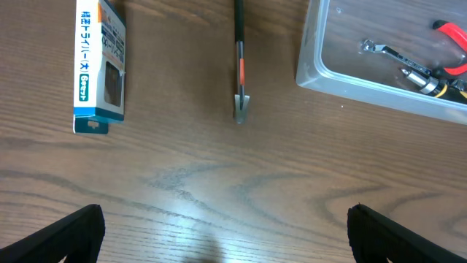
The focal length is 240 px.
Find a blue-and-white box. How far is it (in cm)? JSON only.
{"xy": [101, 26], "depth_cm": 23.9}
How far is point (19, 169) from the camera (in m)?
0.29
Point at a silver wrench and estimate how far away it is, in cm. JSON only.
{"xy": [376, 48], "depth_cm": 33.7}
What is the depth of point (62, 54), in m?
0.30
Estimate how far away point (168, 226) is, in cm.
30.7
